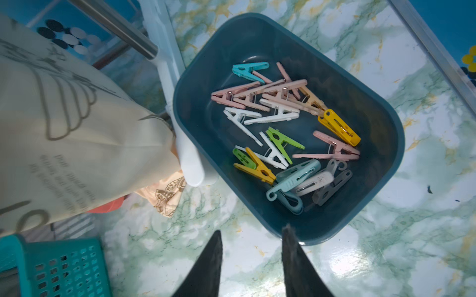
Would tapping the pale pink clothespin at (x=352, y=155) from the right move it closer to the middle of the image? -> yes
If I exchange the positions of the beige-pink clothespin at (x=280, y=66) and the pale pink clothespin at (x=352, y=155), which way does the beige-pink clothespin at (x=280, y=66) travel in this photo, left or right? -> right
